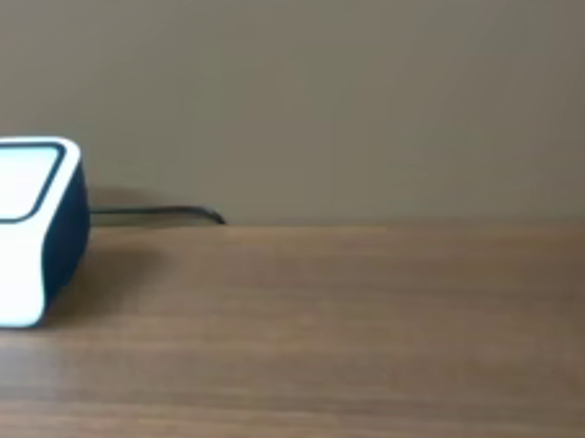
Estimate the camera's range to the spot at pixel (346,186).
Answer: I'd say 62.7 cm.
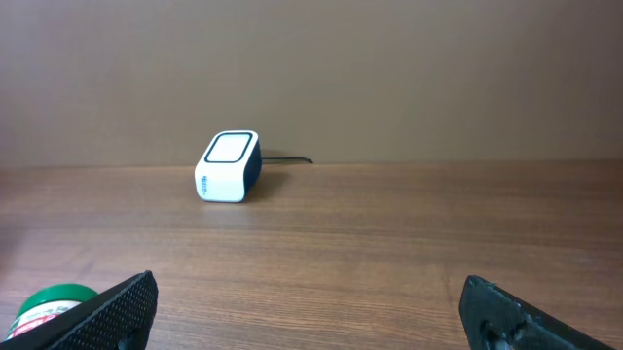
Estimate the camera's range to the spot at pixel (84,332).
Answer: I'd say 6.5 cm.
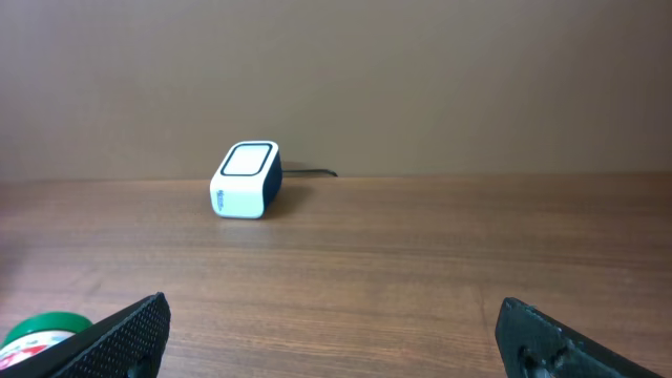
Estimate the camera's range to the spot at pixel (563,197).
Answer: I'd say 49.8 cm.
